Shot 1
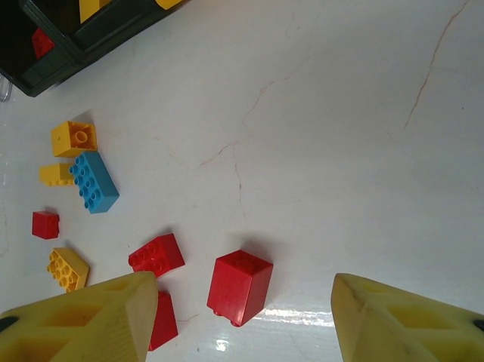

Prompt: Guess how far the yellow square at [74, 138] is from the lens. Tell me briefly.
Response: The depth of the yellow square at [74, 138] is 0.326 metres.

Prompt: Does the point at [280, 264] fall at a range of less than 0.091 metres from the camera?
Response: No.

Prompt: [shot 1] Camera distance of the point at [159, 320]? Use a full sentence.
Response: As far as I can tell, the point at [159, 320] is 0.265 metres from the camera.

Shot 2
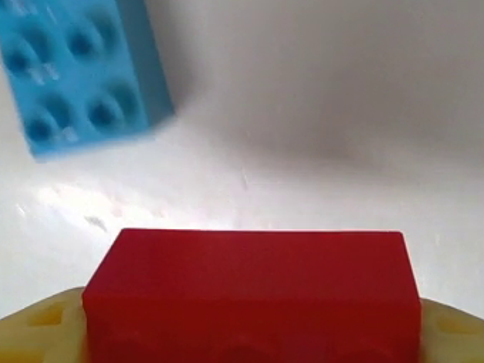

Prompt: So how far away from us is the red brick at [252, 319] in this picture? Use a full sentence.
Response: Measured from the camera, the red brick at [252, 319] is 0.080 metres away.

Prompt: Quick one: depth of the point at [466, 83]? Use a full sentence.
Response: The point at [466, 83] lies at roughly 0.130 metres from the camera.

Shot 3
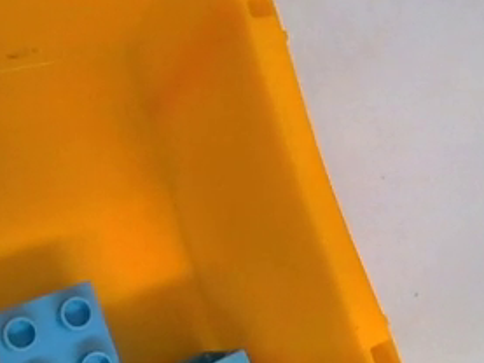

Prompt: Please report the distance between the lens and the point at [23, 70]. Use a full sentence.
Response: From where the picture was taken, the point at [23, 70] is about 0.217 metres away.

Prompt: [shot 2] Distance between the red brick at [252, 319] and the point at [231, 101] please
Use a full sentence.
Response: Measured point to point, the red brick at [252, 319] and the point at [231, 101] are 0.073 metres apart.

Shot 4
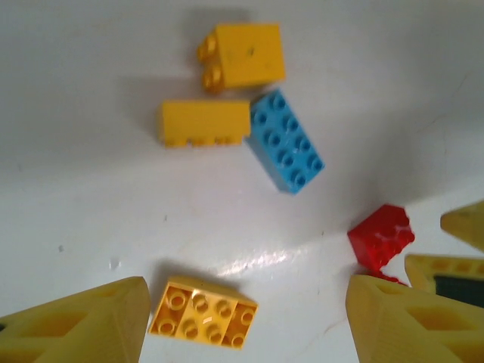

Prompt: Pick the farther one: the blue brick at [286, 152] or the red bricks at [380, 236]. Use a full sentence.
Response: Measured from the camera, the farther of the blue brick at [286, 152] and the red bricks at [380, 236] is the red bricks.

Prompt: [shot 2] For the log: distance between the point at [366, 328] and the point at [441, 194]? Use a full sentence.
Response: The distance from the point at [366, 328] to the point at [441, 194] is 0.071 metres.

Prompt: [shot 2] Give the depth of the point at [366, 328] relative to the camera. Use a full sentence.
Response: The distance from the camera to the point at [366, 328] is 0.078 metres.

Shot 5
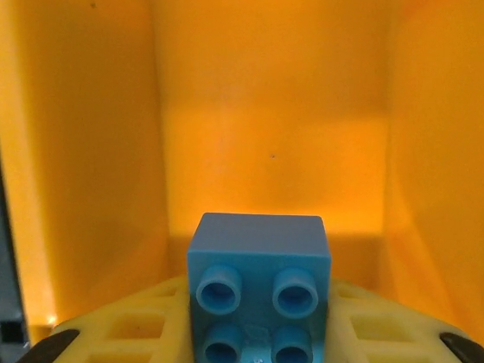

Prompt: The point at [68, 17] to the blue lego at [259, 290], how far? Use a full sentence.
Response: A string stretched from the point at [68, 17] to the blue lego at [259, 290] would measure 0.085 metres.

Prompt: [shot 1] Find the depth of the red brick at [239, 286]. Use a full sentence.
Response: Along the camera's viewing axis, the red brick at [239, 286] is 0.201 metres out.

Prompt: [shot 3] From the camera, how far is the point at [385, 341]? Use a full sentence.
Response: Seen from the camera, the point at [385, 341] lies at a depth of 0.160 metres.

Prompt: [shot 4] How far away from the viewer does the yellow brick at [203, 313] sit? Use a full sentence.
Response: Relative to the camera, the yellow brick at [203, 313] sits at a depth of 0.175 metres.

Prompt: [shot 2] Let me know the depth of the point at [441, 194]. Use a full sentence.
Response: The camera is separated from the point at [441, 194] by 0.139 metres.

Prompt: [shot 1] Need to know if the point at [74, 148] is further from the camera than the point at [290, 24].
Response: Yes.

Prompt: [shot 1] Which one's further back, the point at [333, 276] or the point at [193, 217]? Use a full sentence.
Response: Of the two, the point at [333, 276] and the point at [193, 217], the farther is the point at [193, 217].

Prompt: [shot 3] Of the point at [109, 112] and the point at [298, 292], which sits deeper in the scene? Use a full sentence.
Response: Comparing how far the point at [109, 112] and the point at [298, 292] are from the camera, the farther is the point at [109, 112].

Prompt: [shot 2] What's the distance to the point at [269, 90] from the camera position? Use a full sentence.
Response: The point at [269, 90] appears at a camera distance of 0.139 metres.

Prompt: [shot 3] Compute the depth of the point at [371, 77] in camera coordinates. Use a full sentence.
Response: From the lens, the point at [371, 77] is about 0.278 metres away.

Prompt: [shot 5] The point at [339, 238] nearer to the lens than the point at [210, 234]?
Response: No.

